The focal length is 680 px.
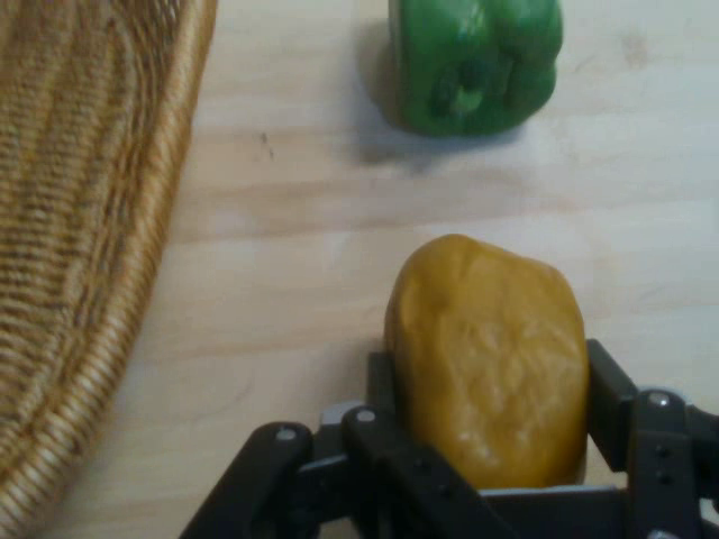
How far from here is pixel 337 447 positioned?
136 mm

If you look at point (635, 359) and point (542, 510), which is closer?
point (542, 510)

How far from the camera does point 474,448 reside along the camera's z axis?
14.4cm

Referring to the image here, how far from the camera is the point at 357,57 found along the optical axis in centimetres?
30.6

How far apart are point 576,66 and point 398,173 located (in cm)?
10.0

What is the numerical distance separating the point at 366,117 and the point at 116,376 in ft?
0.51

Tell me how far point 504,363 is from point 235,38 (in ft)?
0.71

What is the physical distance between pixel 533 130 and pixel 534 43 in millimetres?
61

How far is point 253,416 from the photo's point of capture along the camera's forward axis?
24.2 centimetres

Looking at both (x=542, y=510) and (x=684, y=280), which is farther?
(x=684, y=280)

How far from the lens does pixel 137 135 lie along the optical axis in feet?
0.86

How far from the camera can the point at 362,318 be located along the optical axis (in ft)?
0.85

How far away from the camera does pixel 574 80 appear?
12.08 inches

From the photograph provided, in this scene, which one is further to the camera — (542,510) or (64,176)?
(64,176)

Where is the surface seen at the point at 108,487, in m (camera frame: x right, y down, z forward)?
(-0.085, 0.074, 0.231)

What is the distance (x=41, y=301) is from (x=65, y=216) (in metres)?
0.03

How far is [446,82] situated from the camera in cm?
25.4

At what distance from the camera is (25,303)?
0.799ft

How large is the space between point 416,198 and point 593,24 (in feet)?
0.41

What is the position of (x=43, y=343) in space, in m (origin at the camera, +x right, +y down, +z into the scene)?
(-0.110, 0.026, 0.237)

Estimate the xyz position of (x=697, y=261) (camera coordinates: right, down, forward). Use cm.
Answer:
(13.4, -0.3, 27.3)
